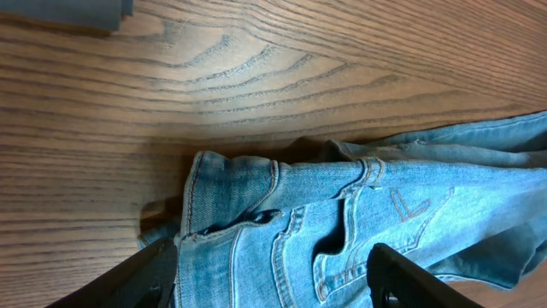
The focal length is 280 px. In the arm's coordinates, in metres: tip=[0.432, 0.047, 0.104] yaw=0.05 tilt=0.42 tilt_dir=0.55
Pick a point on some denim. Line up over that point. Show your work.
Denim: at (436, 192)
Where the gripper would land: (223, 175)
Error right in the picture ≈ 0.196 m
Error up in the picture ≈ -0.040 m
Picture right, in the arm's axes = (cos(yaw), sin(yaw)) = (cos(0.05), sin(0.05)) = (0.999, 0.050)
Picture up, in the arm's axes = (-sin(yaw), cos(yaw)) = (-0.050, 0.999)
Move = error right * picture right + error up * picture up = 0.196 * (0.999, 0.050) + (-0.040) * (-0.050, 0.999) = (0.198, -0.030) m
Target = tip + move = (0.432, 0.047) + (0.198, -0.030) = (0.630, 0.017) m
Length of the move = sqrt(0.198^2 + (-0.030)^2) = 0.200 m
Lined up before the move (within 0.02 m)? 0.200 >= 0.02, so no
